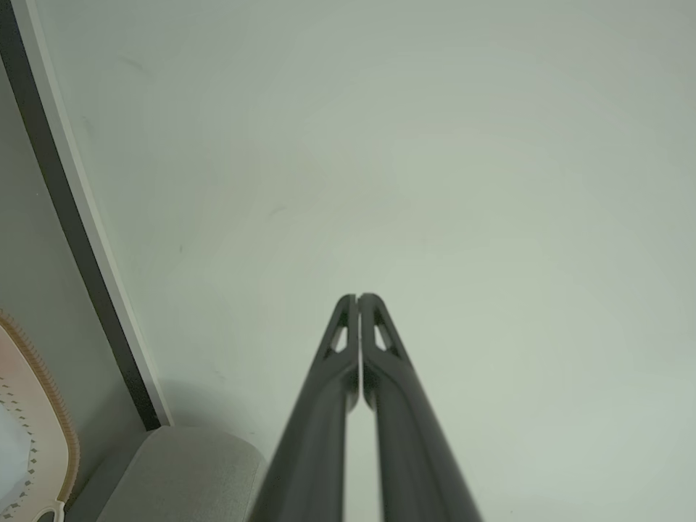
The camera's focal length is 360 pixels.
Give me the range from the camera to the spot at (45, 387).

39.7 cm

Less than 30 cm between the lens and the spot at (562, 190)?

no

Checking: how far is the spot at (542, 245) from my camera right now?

58.2 cm

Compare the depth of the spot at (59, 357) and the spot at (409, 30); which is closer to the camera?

the spot at (409, 30)

